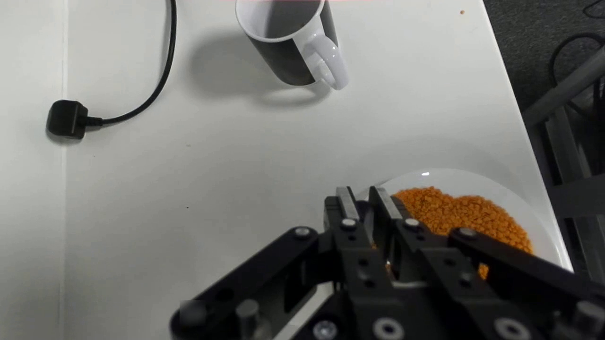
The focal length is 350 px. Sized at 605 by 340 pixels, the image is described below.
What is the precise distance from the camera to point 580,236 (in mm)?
933

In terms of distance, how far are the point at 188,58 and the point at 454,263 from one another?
444 mm

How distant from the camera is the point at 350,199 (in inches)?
6.02

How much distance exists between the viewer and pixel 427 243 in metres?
0.117

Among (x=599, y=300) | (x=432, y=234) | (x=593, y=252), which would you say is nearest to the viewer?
(x=599, y=300)

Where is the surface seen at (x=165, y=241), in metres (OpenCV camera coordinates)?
(-0.166, 0.085, 0.411)

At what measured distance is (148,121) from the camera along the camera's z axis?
1.489 ft

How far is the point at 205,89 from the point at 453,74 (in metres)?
0.295

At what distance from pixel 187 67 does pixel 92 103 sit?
157 millimetres

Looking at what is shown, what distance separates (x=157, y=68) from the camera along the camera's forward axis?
46.9cm

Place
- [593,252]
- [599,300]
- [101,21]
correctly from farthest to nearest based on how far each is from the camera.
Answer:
[593,252], [101,21], [599,300]

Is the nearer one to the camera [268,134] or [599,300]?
[599,300]

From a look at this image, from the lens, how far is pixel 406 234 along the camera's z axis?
0.123 metres

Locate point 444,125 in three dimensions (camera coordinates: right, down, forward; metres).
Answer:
(0.146, -0.047, 0.353)

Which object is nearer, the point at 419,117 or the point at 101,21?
the point at 419,117

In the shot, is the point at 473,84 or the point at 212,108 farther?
the point at 212,108

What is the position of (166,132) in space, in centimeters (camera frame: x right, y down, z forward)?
(-17.6, -5.0, 44.2)

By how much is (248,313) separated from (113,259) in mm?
417

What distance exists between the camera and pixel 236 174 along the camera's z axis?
40.3 cm

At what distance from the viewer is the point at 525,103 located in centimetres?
115.3

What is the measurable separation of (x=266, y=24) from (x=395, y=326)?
0.351 metres

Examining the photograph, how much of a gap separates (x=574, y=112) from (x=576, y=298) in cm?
99.6

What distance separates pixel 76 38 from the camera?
525 mm
